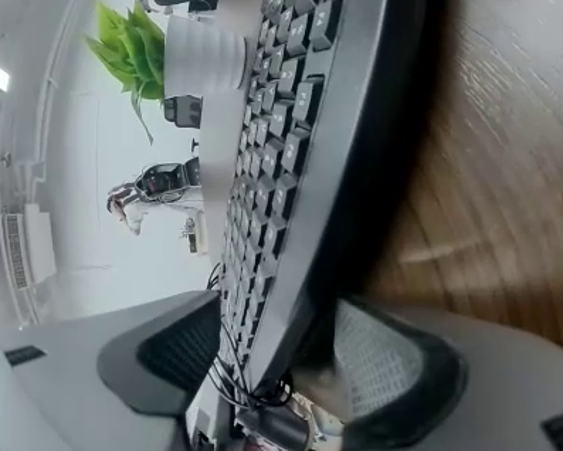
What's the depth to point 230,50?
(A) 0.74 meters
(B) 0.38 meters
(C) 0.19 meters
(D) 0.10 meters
(C) 0.19 meters
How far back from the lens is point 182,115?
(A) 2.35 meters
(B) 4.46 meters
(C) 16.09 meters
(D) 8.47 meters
(A) 2.35 meters
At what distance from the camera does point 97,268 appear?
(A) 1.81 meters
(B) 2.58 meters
(B) 2.58 meters
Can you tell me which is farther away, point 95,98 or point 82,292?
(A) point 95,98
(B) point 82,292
(B) point 82,292
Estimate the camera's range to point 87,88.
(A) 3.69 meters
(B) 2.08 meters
(B) 2.08 meters
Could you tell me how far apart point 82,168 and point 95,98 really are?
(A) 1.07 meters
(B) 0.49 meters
(A) 1.07 meters
